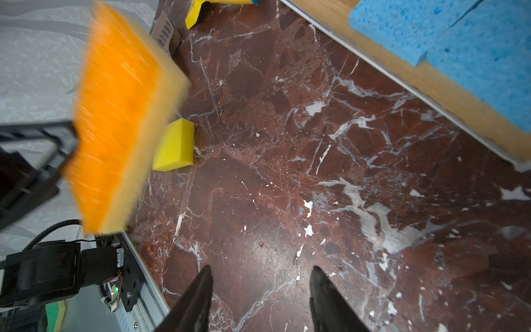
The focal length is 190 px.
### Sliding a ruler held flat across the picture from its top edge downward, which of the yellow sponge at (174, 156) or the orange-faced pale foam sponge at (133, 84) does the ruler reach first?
The orange-faced pale foam sponge

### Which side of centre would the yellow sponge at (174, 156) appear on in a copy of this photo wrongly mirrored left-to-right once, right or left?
Right

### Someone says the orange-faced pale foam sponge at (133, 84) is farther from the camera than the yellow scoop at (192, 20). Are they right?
No

